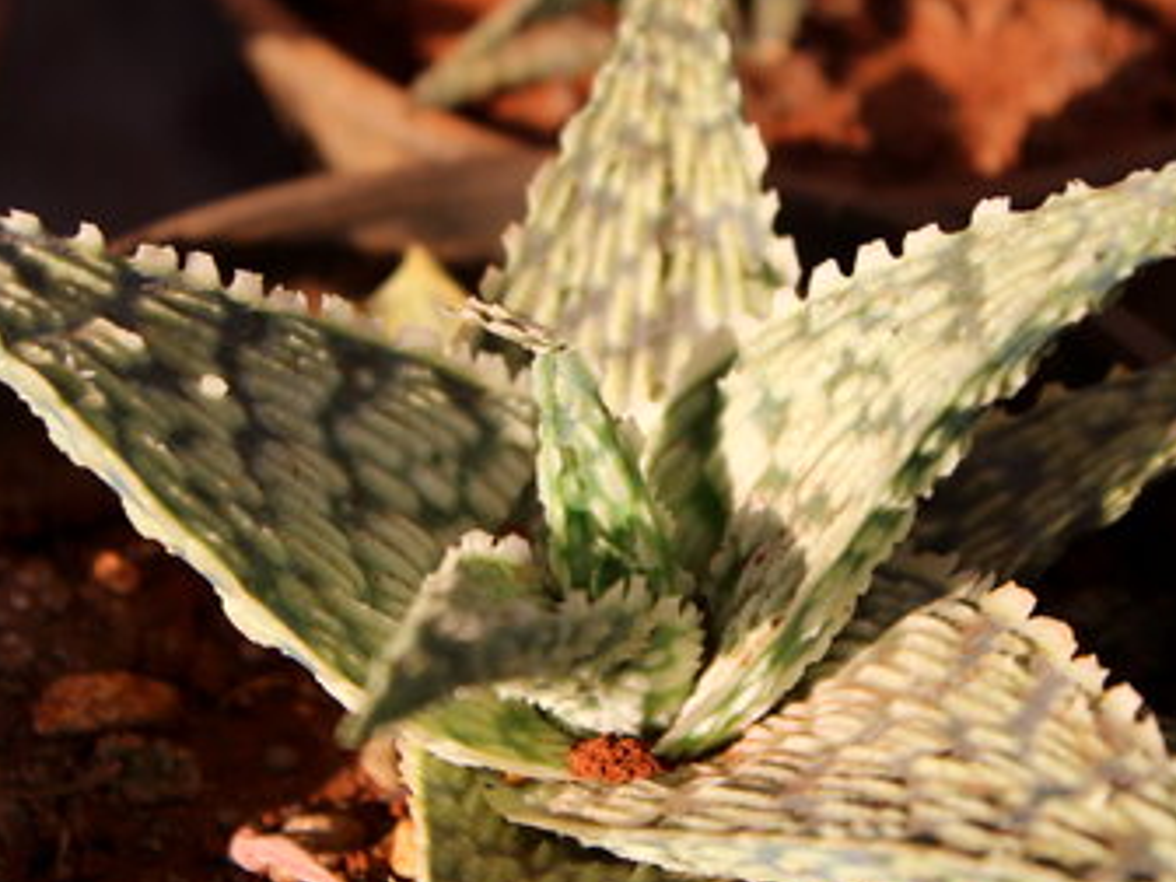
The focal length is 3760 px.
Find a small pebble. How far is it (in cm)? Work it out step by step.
Position in the image: (103, 705)
Edge pixels: (33, 712), (176, 698)
Size in pixels = sqrt((176 - 33)^2 + (712 - 698)^2) = 144 px
True size: about 1.2 cm
Depth = focal length * true size / size in pixels = 3760 * 1.2 / 144 = 31.3 cm
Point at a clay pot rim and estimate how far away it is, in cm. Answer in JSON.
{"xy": [1142, 341], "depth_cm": 34.0}
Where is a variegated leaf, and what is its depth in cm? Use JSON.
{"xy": [911, 400], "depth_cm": 28.1}
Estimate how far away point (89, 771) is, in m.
0.32
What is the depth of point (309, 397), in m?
0.29
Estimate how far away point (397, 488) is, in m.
0.30
